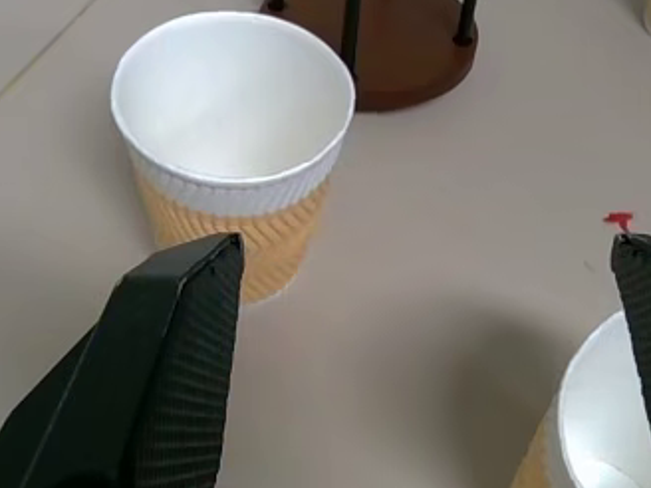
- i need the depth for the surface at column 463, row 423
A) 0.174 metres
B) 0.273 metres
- B)
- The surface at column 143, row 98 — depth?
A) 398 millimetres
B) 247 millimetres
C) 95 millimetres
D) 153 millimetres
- B)
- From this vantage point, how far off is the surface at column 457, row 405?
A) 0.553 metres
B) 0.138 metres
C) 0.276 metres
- C)
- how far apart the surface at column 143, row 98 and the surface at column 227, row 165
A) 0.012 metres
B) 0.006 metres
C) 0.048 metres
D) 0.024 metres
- C)
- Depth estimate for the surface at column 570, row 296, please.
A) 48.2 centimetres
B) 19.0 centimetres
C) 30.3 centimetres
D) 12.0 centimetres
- C)
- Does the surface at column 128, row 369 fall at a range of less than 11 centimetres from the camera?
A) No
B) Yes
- B)
